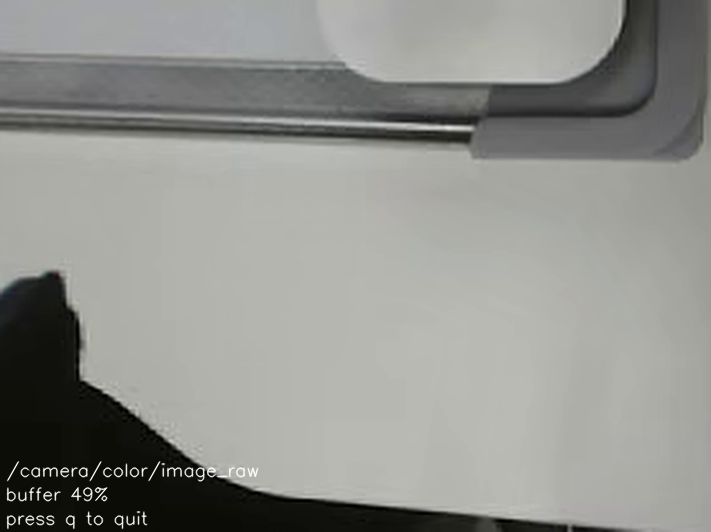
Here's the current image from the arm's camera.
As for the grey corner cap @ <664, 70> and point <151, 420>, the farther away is point <151, 420>.
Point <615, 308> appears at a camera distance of 293 mm.
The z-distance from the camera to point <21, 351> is 105 mm.
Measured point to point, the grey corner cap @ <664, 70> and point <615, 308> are 57 mm apart.
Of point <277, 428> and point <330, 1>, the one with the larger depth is point <277, 428>.
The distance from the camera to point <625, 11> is 274 mm.
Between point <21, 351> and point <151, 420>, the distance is 220 mm.
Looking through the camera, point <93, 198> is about 319 mm away.
